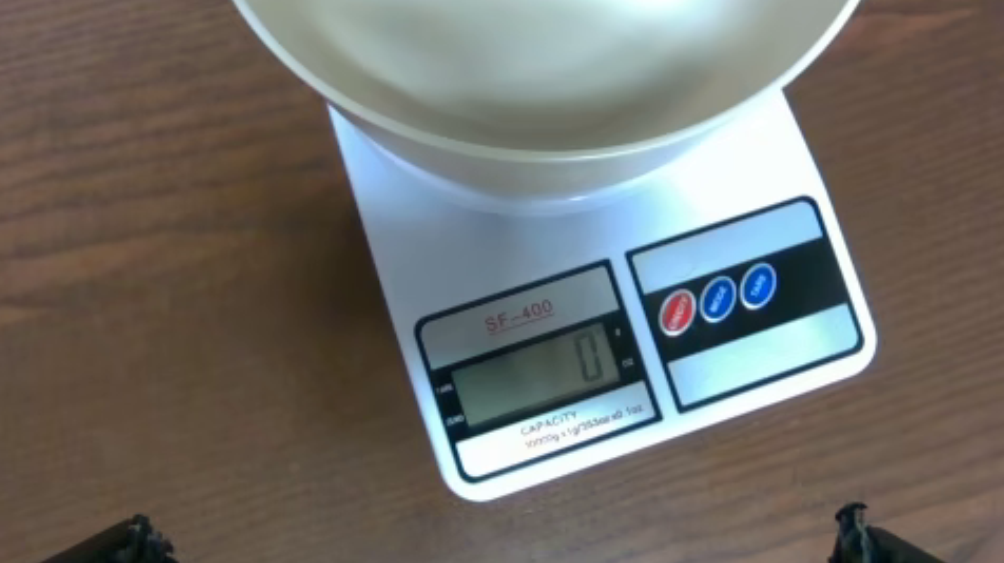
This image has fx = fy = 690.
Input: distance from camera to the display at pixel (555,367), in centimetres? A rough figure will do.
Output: 22 cm
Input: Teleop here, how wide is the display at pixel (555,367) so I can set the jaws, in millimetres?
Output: 19 mm
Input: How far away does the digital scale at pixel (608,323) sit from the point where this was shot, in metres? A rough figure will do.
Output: 0.22 m
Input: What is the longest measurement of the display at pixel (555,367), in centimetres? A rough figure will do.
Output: 5 cm
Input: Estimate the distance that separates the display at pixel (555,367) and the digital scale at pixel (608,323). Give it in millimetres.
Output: 23 mm
